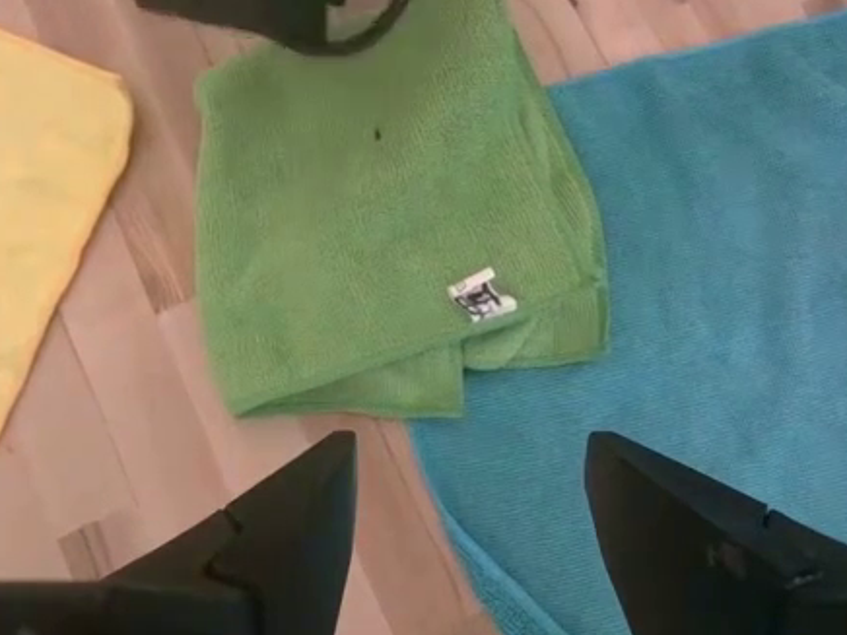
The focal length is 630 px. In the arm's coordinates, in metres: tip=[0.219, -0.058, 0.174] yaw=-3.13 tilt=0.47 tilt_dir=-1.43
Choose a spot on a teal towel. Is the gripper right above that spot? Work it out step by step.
Teal towel: at (762, 284)
Going straight down, the gripper lands at: (462, 429)
Gap right in the image ≈ 0.140 m
Gap up in the image ≈ 0.068 m
Image right, in the arm's axes = (cos(yaw), sin(yaw)) = (cos(-3.13), sin(-3.13)) = (-1.000, -0.012)
Image up, in the arm's axes = (-sin(yaw), cos(yaw)) = (0.012, -1.000)
Move = gap right × image right + gap up × image up = 0.140 × (-1.000, -0.012) + 0.068 × (0.012, -1.000) = (-0.139, -0.070) m
Target = tip + move = (0.219, -0.058) + (-0.139, -0.070) = (0.080, -0.128) m
Distance to move = √((-0.139)² + (-0.070)²) = 0.156 m
Lined up (within 0.02 m)? 0.156 ≥ 0.02, so no
